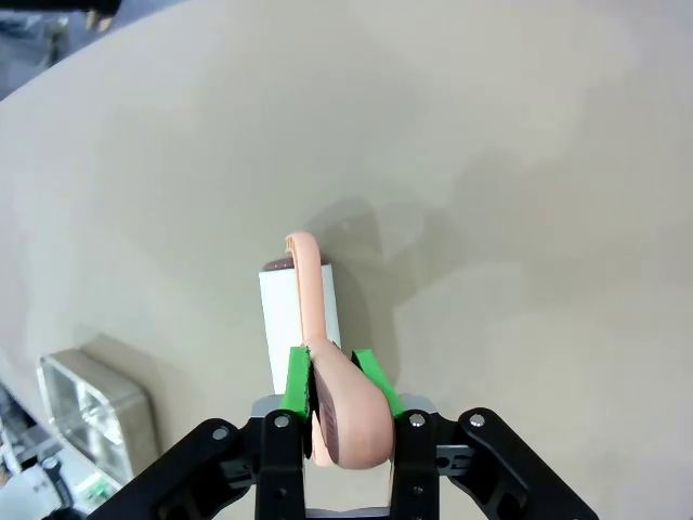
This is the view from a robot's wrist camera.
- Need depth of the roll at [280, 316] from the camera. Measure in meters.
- 0.215 meters
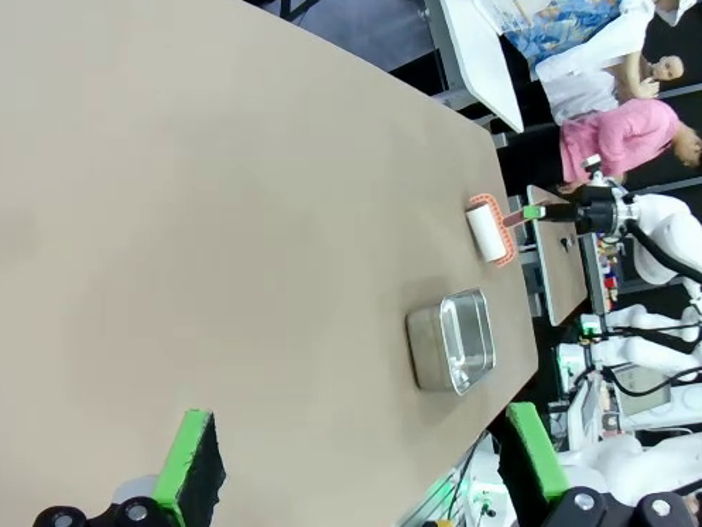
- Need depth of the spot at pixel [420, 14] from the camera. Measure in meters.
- 3.813 meters
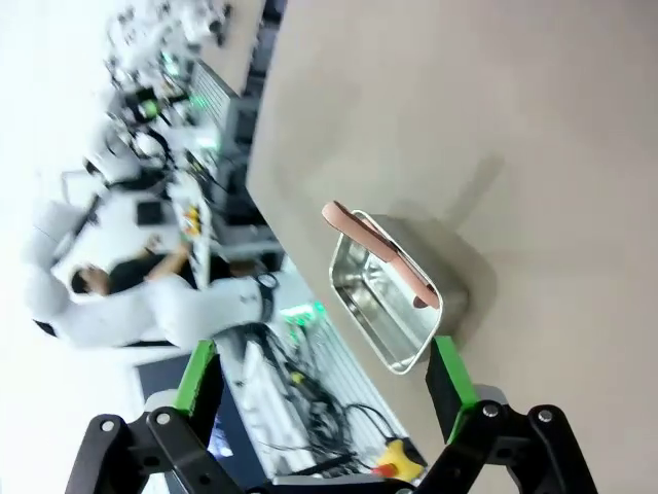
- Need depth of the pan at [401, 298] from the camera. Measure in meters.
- 0.471 meters
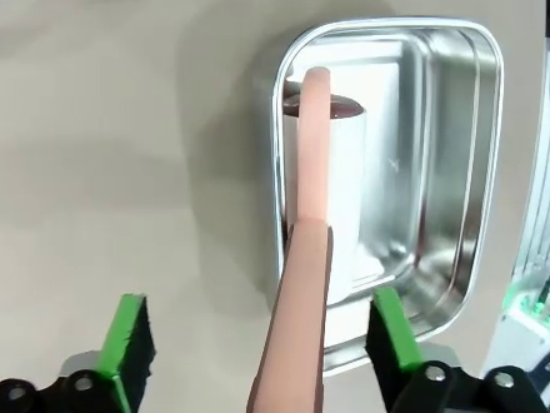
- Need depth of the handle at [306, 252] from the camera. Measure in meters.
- 0.171 meters
